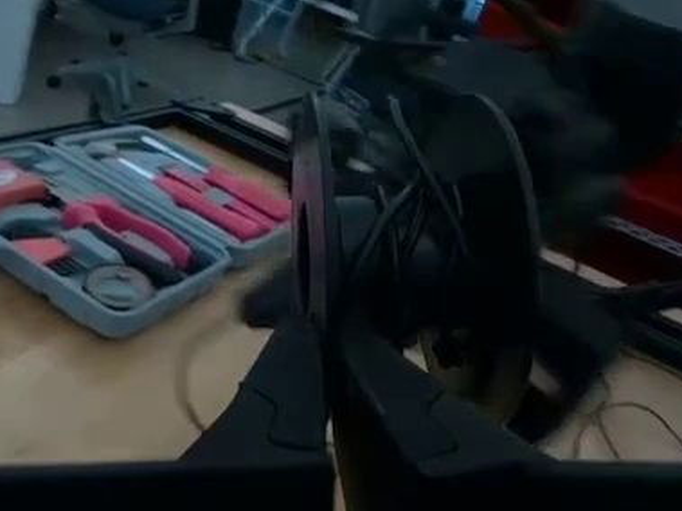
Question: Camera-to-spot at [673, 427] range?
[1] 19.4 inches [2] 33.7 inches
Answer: 1

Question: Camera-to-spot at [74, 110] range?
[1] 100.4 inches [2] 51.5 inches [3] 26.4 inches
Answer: 1

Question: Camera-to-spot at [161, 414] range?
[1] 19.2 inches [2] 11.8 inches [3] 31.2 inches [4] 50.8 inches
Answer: 2

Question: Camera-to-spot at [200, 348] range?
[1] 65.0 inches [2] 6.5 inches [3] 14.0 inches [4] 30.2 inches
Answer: 3

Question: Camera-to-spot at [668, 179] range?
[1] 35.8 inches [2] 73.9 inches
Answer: 2

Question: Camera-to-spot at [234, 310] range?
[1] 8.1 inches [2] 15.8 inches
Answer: 2

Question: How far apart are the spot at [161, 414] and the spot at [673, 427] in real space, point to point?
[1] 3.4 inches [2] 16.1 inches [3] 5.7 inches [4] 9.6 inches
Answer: 2

